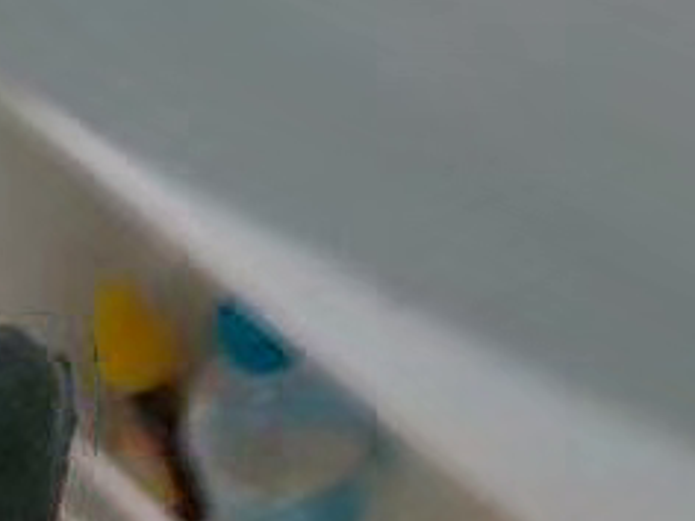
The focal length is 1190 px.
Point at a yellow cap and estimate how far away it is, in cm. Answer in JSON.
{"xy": [136, 357], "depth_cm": 49.2}
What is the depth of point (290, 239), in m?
0.256
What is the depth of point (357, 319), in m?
0.245
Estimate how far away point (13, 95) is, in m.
0.286
